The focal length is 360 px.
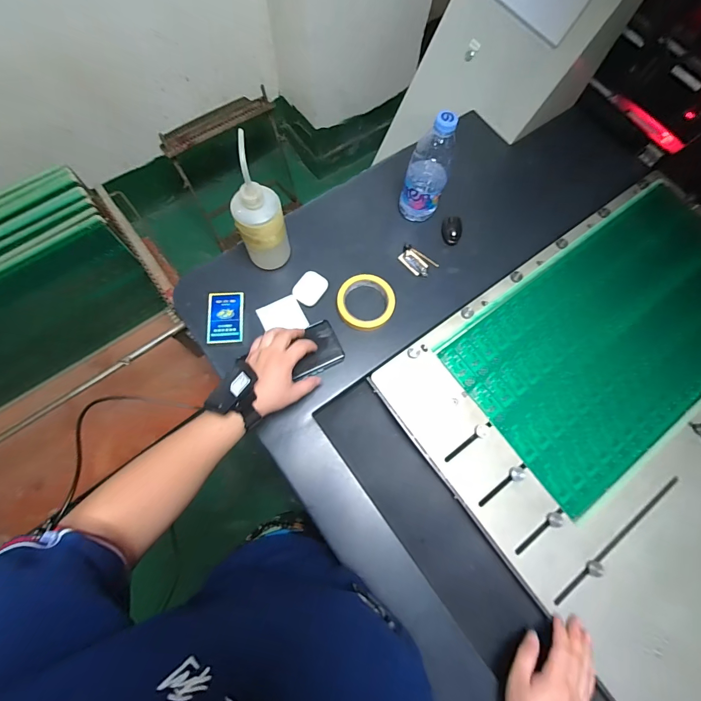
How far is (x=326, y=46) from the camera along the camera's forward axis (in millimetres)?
1194

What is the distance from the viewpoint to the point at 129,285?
2.805 ft

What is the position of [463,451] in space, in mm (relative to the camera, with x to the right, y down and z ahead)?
(175, 157, 559)

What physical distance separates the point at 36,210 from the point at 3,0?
56.4 cm

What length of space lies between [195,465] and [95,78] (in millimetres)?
1305

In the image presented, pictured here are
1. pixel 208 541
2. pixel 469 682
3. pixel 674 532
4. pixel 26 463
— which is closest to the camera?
pixel 469 682

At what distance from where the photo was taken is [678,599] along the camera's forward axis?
51.2 cm

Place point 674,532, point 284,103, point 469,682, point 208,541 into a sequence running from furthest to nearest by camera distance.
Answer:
point 284,103 → point 208,541 → point 674,532 → point 469,682

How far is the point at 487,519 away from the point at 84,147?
1.563 m

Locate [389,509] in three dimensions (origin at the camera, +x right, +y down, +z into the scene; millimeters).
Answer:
(61, 249, 568)

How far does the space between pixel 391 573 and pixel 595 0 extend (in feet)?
3.211

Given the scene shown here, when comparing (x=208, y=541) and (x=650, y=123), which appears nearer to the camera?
(x=650, y=123)

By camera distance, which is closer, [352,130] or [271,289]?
[271,289]

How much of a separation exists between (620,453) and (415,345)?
14.20 inches

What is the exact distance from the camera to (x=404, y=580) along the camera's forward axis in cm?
52.3

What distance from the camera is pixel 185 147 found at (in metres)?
1.201

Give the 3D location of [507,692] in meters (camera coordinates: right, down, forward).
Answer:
(0.197, 0.429, 0.458)

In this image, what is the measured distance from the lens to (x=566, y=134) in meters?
0.794

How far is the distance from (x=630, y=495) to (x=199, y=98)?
1.727m

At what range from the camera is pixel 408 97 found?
2.891ft

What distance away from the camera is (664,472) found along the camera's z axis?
1.855ft

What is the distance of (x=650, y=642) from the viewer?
492 millimetres
